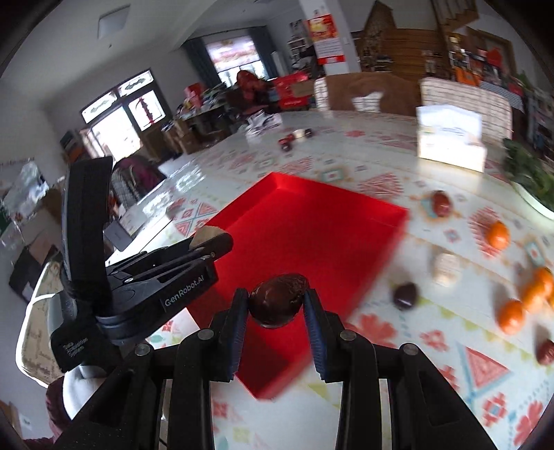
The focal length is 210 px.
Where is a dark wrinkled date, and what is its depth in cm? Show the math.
Pixel: (279, 299)
Edges: (269, 278), (291, 320)
Apparent size = √((291 − 269)² + (320 − 278)²) = 47 px
True size ≈ 2.6 cm
Depth = focal length × true size ÷ apparent size = 210 × 2.6 ÷ 47 = 11.6 cm
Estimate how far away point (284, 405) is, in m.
0.141
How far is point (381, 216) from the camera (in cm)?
23.5
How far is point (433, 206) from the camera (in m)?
0.215
